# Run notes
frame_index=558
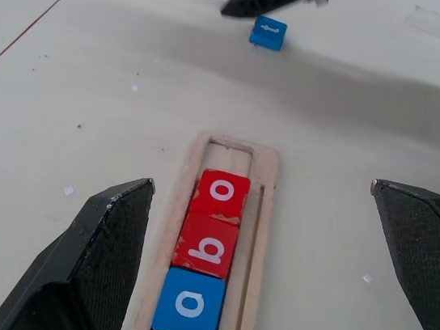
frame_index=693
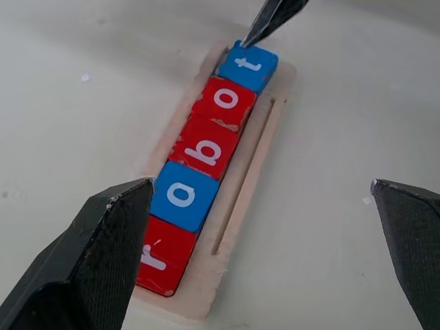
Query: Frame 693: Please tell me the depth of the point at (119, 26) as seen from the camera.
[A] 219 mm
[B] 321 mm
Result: [A] 219 mm
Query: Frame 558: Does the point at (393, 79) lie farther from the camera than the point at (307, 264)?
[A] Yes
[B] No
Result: [A] Yes
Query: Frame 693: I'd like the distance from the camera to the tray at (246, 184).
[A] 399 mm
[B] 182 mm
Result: [B] 182 mm
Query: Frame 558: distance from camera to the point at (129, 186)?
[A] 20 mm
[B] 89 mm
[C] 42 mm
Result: [B] 89 mm
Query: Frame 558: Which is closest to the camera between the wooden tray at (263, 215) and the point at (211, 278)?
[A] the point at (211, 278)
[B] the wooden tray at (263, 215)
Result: [A] the point at (211, 278)
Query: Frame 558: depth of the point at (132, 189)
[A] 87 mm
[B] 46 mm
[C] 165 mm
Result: [A] 87 mm
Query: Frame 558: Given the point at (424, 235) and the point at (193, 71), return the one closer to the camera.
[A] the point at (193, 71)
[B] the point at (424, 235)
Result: [B] the point at (424, 235)
